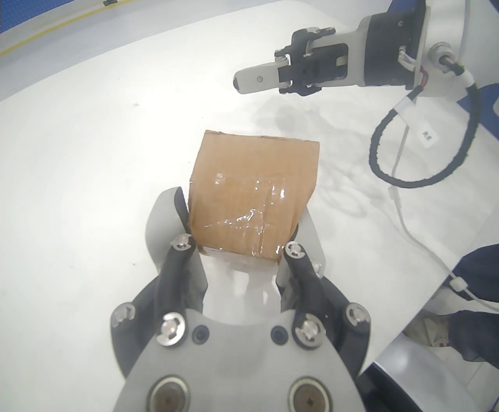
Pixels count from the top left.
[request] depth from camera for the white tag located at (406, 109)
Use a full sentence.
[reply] Seen from the camera, the white tag located at (406, 109) lies at a depth of 12.0 centimetres.
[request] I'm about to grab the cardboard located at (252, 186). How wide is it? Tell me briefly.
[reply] Measured across, the cardboard located at (252, 186) comes to 7.4 centimetres.
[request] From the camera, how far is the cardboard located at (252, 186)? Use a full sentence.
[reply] Relative to the camera, the cardboard located at (252, 186) sits at a depth of 11.6 centimetres.
